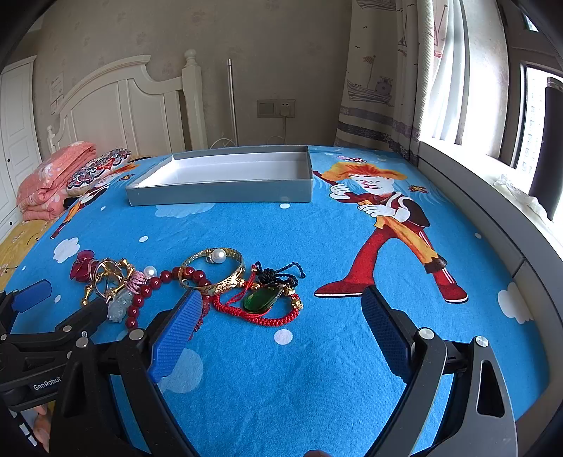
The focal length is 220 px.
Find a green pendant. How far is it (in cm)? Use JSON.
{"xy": [260, 300], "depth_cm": 15.8}
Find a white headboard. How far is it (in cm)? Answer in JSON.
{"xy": [118, 107], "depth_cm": 80.7}
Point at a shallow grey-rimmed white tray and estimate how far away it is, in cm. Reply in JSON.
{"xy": [245, 173], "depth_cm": 36.5}
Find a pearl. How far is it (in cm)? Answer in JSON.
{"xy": [217, 256], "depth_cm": 19.3}
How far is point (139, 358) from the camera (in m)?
0.054
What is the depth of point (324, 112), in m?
0.889
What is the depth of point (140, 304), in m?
0.150
